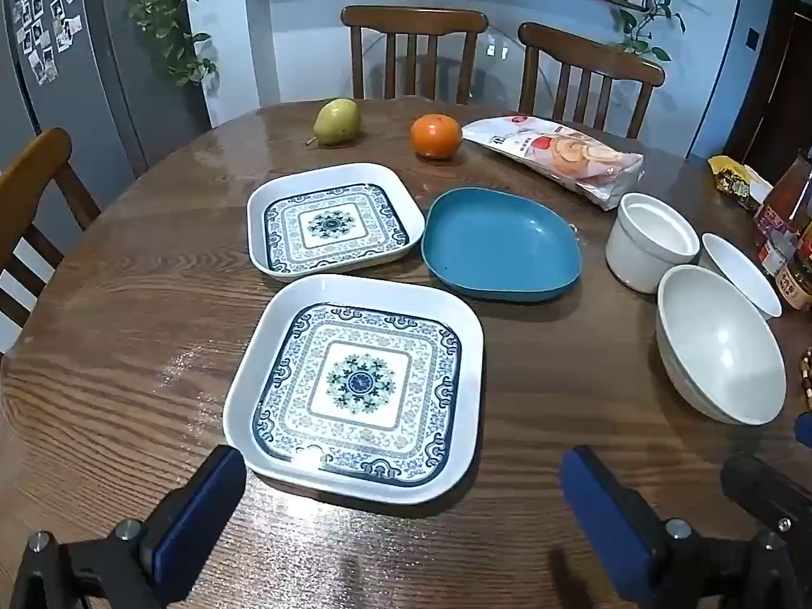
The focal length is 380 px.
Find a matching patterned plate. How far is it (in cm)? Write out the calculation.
Position in the image: (356, 398)
Edges: (238, 370), (479, 405)
Span in the image = √((479 - 238)² + (405 - 370)²) = 244 px
Actual span ≈ 15.0 cm
Distance = focal length · actual span / span in the image = 380 · 15.0 / 244 = 23.4 cm
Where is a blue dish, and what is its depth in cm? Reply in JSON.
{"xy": [492, 246], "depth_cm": 31.4}
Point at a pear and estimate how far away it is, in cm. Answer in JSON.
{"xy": [339, 121], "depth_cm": 39.4}
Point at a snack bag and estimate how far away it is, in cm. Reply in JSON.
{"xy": [560, 152], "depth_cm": 35.6}
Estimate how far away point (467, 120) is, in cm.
48.7
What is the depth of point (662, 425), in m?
0.223
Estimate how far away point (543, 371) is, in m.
0.247
